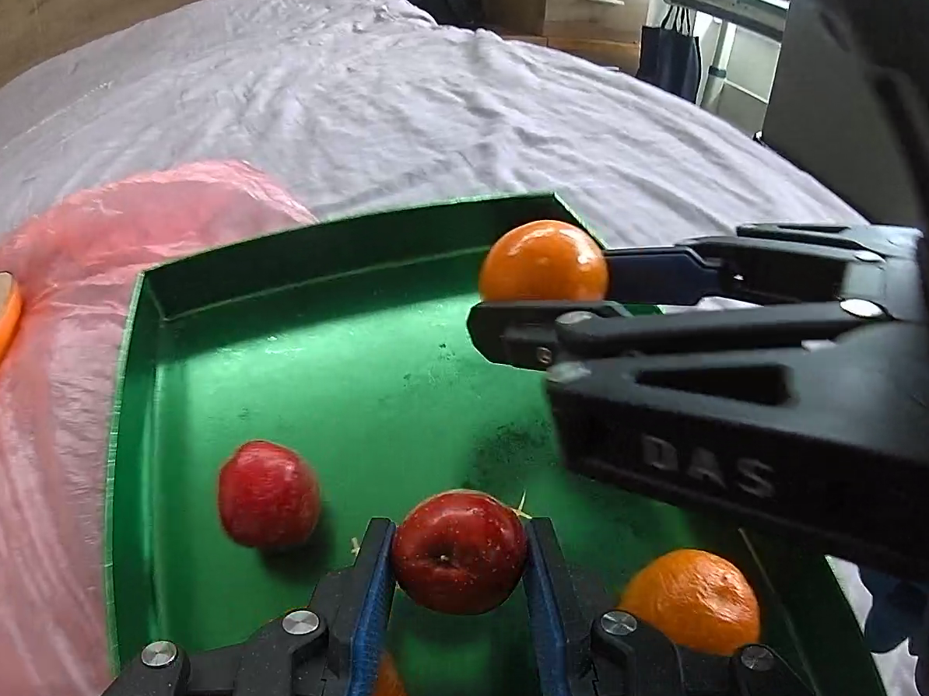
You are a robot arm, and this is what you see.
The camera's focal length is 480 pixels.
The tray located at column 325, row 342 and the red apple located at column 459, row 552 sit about 13.5 centimeters from each other.
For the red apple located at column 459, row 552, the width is 3.1 centimeters.
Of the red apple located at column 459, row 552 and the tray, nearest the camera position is the red apple.
